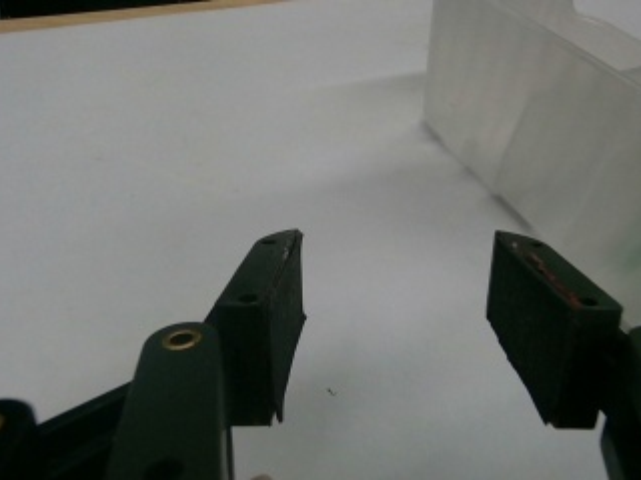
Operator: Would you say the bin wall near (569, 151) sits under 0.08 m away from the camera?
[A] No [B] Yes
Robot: [A] No
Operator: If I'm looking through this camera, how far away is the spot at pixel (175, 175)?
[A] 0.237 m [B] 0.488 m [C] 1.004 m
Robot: [A] 0.237 m
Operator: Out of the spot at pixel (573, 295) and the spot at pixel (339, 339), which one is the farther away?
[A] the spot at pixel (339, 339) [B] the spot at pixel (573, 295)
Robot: [A] the spot at pixel (339, 339)
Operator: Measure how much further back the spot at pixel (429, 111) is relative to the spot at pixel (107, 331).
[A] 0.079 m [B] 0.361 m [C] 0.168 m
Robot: [A] 0.079 m
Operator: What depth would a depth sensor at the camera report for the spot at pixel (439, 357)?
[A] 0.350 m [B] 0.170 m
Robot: [B] 0.170 m
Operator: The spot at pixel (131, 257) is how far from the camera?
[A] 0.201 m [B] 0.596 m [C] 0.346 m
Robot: [A] 0.201 m
